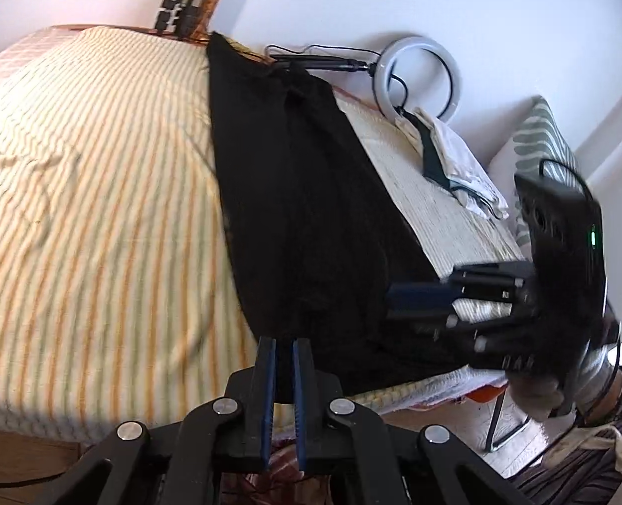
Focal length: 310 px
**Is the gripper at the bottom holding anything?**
No, the gripper at the bottom does not appear to be holding anything.

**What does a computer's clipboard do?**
It temporarily stores copied or cut content so that it can be pasted elsewhere.

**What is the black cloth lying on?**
The black cloth is lying on the bed, over a striped sheet.

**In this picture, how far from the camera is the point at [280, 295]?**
approx. 19.8 centimetres

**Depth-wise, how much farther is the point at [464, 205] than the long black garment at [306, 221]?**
approx. 28.5 centimetres

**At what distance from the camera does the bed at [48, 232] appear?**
approx. 13.9 centimetres

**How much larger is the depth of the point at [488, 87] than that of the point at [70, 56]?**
approx. 42.3 centimetres

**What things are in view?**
In view are a bed with a striped sheet, a black cloth, a ring-shaped light, some folded fabric, a striped pillow, a white wall and two black grippers.

